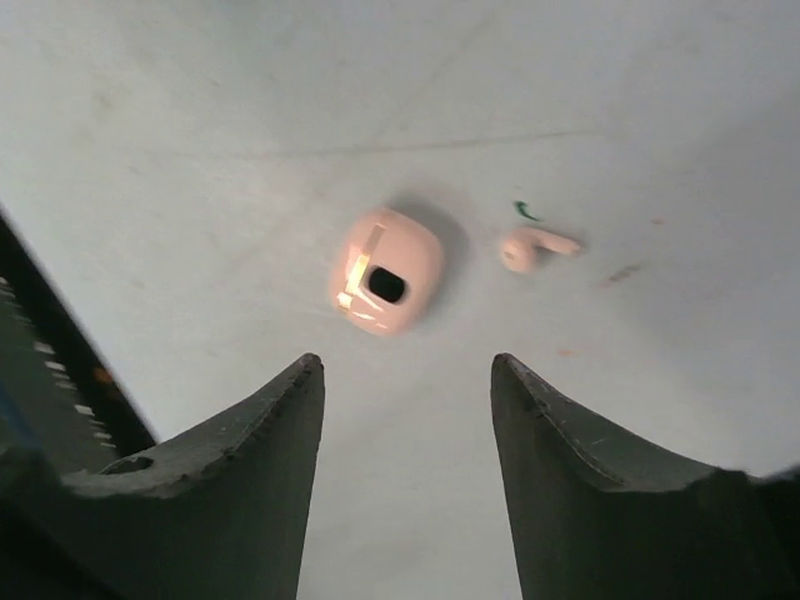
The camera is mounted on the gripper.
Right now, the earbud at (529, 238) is 0.098 meters from the gripper tips.
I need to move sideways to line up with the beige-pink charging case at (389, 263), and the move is 0.007 meters left.
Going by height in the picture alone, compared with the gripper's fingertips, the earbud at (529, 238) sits higher.
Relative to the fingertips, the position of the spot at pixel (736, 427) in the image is lower.
